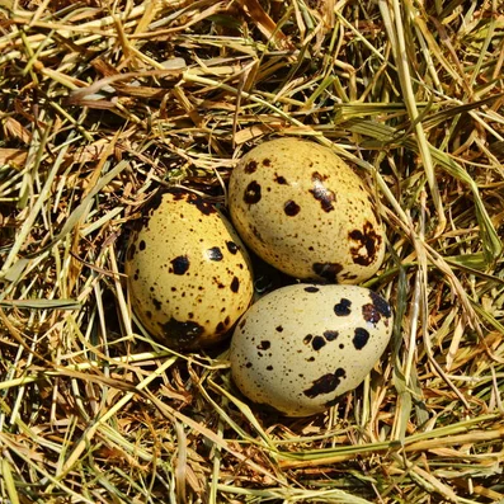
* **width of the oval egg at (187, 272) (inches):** 0.9
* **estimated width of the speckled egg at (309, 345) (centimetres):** 2.4
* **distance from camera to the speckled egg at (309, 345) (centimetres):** 23.5
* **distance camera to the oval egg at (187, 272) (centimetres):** 23.6
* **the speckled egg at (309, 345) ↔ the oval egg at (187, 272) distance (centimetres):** 2.7
